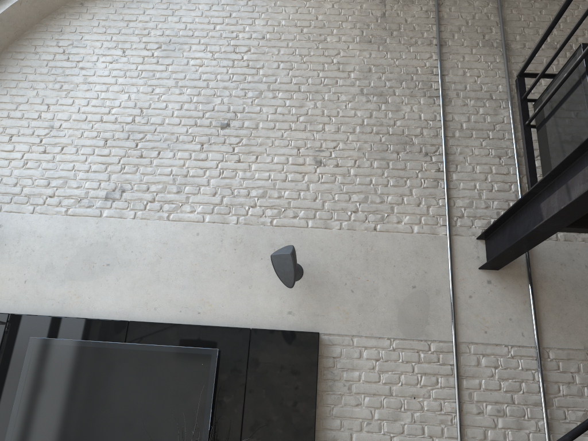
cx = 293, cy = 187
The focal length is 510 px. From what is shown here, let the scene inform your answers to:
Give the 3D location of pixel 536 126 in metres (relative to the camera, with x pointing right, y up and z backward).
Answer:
(1.48, 0.37, -3.10)

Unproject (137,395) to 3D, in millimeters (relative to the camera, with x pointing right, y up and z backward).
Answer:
(-1037, -1382, -3368)

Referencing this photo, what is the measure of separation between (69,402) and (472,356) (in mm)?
2761

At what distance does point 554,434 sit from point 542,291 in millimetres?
945

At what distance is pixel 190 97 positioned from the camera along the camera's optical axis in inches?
174

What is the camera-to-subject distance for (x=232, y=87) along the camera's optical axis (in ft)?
14.6

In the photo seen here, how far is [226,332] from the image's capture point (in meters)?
3.57

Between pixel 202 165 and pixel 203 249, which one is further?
pixel 202 165

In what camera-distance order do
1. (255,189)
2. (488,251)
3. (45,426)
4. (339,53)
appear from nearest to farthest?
(45,426) → (488,251) → (255,189) → (339,53)

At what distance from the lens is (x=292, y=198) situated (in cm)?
403

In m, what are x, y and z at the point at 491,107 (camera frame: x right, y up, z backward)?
(1.68, 0.68, -4.31)

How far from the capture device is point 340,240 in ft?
12.8

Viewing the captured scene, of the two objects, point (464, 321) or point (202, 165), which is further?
point (202, 165)

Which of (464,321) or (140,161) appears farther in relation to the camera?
(140,161)

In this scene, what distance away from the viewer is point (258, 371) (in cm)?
347

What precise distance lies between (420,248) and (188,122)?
7.11 feet

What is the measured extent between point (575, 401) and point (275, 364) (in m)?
2.04

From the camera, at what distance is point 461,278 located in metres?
3.76

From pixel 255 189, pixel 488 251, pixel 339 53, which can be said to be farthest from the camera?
pixel 339 53

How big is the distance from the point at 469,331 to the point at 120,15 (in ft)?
13.3

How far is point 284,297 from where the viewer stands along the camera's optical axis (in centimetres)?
374

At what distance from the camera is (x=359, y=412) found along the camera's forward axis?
344 cm

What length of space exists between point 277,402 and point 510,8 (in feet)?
13.0
